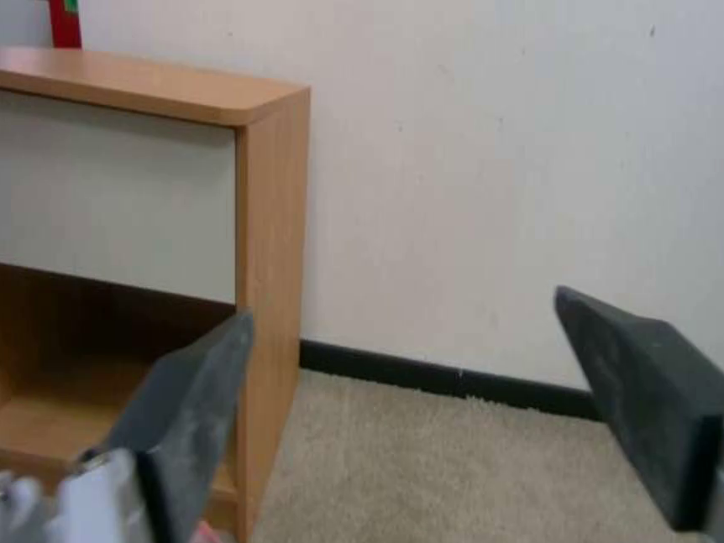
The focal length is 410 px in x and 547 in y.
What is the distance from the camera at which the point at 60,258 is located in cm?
48.3

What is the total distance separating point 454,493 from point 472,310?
300 mm

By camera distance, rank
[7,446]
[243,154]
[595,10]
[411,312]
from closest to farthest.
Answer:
[243,154]
[7,446]
[595,10]
[411,312]

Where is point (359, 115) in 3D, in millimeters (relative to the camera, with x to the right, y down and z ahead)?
(-4, -217, 761)

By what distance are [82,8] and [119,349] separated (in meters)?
0.46

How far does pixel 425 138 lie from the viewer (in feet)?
2.52

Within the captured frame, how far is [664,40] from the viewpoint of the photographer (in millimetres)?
683

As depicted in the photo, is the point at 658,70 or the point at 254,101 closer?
the point at 254,101

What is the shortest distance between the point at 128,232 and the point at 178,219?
0.205 ft

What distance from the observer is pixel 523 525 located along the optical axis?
0.65m

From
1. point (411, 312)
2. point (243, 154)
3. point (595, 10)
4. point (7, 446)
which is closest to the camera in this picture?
point (243, 154)

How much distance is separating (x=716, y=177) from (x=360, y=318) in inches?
28.40

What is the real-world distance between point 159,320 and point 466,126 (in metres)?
0.66

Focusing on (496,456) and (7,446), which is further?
(496,456)

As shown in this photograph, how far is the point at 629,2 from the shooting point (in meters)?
0.67

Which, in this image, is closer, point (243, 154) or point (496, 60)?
point (243, 154)

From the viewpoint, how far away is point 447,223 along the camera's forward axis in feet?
2.68

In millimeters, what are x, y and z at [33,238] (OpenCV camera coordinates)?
(-374, -28, 475)

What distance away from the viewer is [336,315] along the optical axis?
2.955 feet

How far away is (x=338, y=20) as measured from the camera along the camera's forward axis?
712 millimetres

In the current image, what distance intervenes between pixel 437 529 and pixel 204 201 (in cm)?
49.5

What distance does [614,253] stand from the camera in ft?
2.66

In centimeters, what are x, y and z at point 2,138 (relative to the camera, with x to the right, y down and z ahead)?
(-37.4, -10.4, 43.6)
